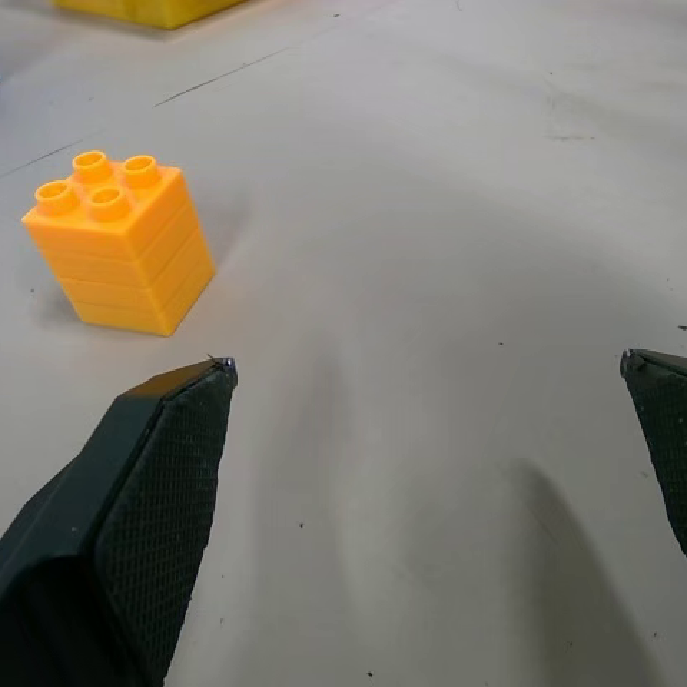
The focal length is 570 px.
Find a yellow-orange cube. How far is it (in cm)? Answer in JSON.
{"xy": [119, 245], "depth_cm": 13.4}
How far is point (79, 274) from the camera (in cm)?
14.5
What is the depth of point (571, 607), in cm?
10.2
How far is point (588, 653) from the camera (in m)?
0.10
